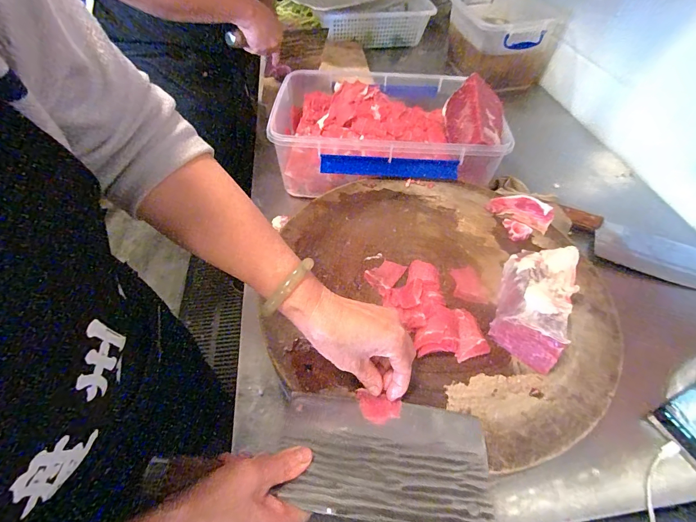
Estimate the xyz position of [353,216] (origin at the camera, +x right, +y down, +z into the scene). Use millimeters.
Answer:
(8, -68, 534)

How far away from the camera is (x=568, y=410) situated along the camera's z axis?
351 millimetres

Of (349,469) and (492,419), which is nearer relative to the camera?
(349,469)

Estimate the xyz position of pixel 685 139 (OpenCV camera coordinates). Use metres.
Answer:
(0.686, -0.248, 0.697)

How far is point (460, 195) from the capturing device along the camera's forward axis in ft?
1.880

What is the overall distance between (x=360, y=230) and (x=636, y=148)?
729 millimetres

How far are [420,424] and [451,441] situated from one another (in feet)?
0.101

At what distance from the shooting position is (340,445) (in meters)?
0.319

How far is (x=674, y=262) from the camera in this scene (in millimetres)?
578

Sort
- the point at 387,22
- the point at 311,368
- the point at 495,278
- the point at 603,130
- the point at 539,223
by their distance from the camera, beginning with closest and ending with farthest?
the point at 311,368, the point at 495,278, the point at 539,223, the point at 603,130, the point at 387,22

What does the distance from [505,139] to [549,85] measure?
0.526 meters

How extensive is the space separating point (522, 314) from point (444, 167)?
0.975 feet

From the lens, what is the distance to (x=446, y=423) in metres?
0.339

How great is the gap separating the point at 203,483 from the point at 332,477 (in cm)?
10.3

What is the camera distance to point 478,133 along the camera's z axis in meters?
0.563

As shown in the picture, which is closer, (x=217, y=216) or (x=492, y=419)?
(x=217, y=216)

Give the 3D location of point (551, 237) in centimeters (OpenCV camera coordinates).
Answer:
(30.2, -3.6, 51.2)

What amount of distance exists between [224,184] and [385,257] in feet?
0.825

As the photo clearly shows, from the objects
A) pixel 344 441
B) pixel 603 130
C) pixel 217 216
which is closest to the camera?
pixel 217 216

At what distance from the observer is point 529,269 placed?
17.06 inches

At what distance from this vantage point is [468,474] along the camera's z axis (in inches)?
12.02

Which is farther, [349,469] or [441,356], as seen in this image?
[441,356]

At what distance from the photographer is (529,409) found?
0.351 metres
